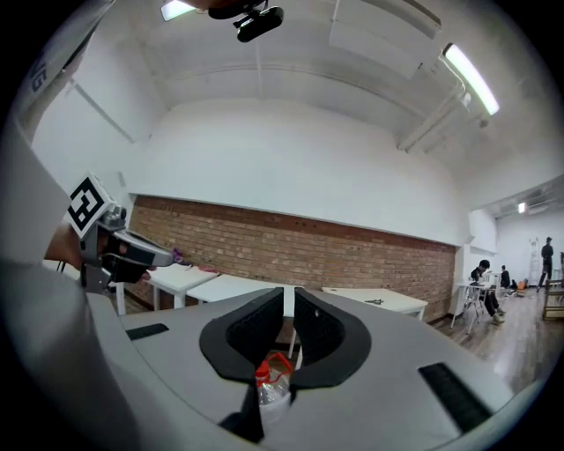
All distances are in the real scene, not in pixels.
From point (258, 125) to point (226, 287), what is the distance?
5.633 ft

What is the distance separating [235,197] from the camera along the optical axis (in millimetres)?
1204

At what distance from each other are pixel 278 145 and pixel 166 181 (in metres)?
1.352

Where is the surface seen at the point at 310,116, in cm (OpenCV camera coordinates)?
(29.7, -141.5, 144.1)

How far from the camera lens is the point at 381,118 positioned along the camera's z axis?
142.6 cm

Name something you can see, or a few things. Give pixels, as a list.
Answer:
- jug (270, 380)

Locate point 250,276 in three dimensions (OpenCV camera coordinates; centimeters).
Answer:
(-36.2, 50.0, 122.5)

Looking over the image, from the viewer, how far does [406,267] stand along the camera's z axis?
1.354 metres

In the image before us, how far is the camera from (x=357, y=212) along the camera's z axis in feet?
4.158

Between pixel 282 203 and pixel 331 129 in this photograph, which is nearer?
pixel 282 203

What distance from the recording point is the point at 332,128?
1.438m

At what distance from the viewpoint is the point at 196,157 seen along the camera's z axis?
1236mm

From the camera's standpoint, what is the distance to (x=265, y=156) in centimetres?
129.0

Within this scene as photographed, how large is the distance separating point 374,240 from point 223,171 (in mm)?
1816

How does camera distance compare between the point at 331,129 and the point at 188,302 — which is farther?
the point at 331,129

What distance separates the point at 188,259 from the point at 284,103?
2282 mm

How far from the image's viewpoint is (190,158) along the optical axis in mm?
1230
